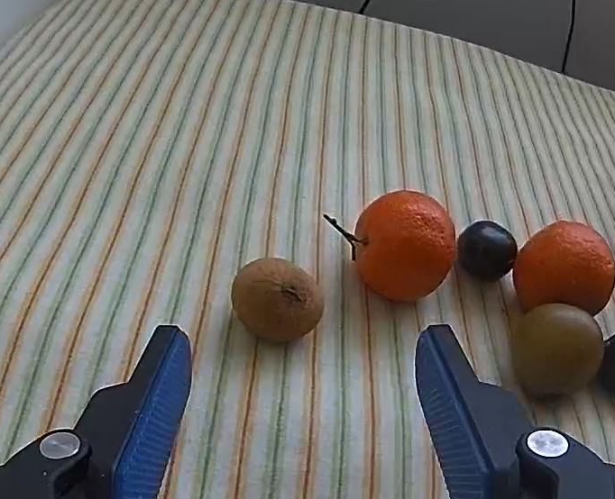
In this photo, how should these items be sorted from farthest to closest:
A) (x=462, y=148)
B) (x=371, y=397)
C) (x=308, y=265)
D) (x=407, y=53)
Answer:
(x=407, y=53) → (x=462, y=148) → (x=308, y=265) → (x=371, y=397)

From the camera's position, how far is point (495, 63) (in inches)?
12.49

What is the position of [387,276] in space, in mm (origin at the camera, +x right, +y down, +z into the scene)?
(26, 9, 180)

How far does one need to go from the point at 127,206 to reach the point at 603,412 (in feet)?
0.620

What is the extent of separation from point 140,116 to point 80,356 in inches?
4.63

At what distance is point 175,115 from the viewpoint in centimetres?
23.4

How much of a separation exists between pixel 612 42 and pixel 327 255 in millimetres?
427

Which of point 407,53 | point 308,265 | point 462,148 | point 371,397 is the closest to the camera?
point 371,397

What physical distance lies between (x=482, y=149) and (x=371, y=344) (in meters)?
0.129

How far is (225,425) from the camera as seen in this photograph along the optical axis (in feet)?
0.490

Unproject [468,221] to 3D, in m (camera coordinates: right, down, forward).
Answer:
(0.068, -0.011, 0.227)

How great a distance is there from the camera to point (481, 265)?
19.9 cm

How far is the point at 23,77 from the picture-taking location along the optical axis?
9.21 inches

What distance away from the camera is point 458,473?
0.084m

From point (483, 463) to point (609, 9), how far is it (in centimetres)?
49.7

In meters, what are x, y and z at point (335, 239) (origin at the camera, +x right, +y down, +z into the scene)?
(0.010, -0.004, 0.205)

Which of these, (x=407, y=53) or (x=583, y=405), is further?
(x=407, y=53)

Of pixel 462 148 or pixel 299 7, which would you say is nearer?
pixel 462 148

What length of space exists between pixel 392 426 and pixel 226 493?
5.2 centimetres

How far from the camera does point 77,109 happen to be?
22.7 centimetres

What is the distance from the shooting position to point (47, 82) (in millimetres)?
234

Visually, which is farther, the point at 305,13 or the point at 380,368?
the point at 305,13

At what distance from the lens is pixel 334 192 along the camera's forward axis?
0.725ft
